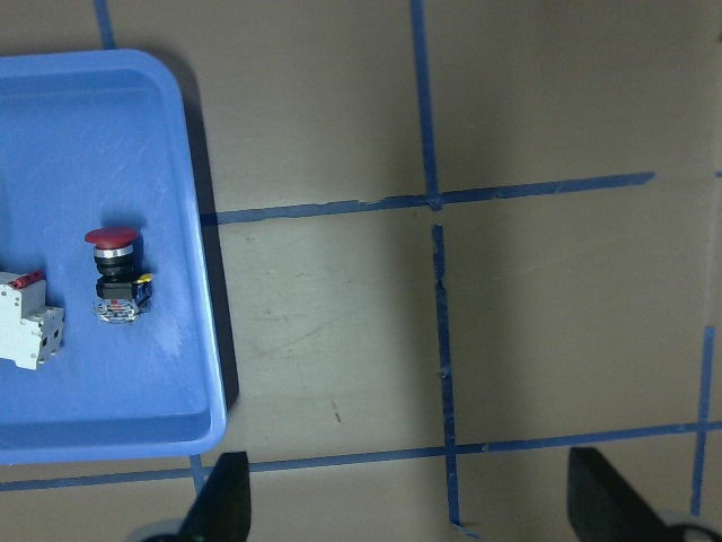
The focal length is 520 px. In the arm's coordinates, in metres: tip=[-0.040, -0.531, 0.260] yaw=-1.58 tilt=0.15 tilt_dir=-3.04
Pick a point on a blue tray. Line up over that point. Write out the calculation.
Blue tray: pixel (94, 138)
Going straight down, the gripper lands at: (373, 260)
Error right in the picture ~ -0.209 m
Error up in the picture ~ 0.099 m
Picture right, in the arm's axes = (cos(yaw), sin(yaw)) = (cos(-1.58), sin(-1.58)) = (-0.009, -1.000)
Picture up, in the arm's axes = (-sin(yaw), cos(yaw)) = (1.000, -0.009)
Move = error right * picture right + error up * picture up = -0.209 * (-0.009, -1.000) + 0.099 * (1.000, -0.009) = (0.101, 0.208) m
Target = tip + move = (-0.040, -0.531) + (0.101, 0.208) = (0.061, -0.323) m
Distance to move = sqrt(0.101**2 + 0.208**2) = 0.231 m
Lined up already (within 0.02 m)? 0.231 >= 0.02, so no
